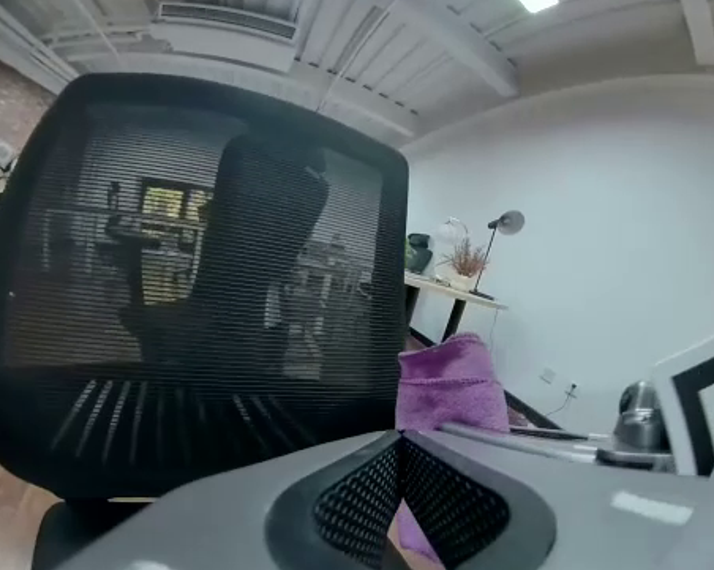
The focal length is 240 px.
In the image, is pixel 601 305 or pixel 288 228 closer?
pixel 288 228

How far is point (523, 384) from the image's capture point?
1367 mm

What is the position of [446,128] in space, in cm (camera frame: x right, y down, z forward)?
(102.8, -197.7, 261.1)

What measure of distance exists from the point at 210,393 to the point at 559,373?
71.02 inches

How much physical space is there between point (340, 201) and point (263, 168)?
93 mm

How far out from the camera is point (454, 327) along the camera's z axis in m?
1.40

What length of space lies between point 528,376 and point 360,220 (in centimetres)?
176.3

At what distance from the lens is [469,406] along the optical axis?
12.7 centimetres

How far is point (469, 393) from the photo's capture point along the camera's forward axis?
0.13m

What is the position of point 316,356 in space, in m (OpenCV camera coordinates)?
(-0.043, 0.072, 0.240)

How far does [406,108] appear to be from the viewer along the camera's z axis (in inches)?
119.68

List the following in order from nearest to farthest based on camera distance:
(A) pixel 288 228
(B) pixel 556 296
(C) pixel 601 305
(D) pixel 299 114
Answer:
(A) pixel 288 228
(D) pixel 299 114
(C) pixel 601 305
(B) pixel 556 296

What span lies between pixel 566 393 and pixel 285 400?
1.74 metres

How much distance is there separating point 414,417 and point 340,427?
125 mm

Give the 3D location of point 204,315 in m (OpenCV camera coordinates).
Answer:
(-0.140, 0.024, 0.205)

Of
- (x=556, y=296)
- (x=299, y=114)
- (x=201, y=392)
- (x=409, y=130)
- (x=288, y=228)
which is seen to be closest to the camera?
(x=201, y=392)

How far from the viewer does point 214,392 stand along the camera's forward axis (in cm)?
20.1

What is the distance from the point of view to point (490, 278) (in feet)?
6.05

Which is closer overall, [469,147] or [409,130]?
[469,147]

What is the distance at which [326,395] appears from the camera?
0.24m

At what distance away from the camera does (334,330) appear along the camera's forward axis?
0.25 meters

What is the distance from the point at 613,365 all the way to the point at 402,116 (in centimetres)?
371.9

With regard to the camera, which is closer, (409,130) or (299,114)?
(299,114)
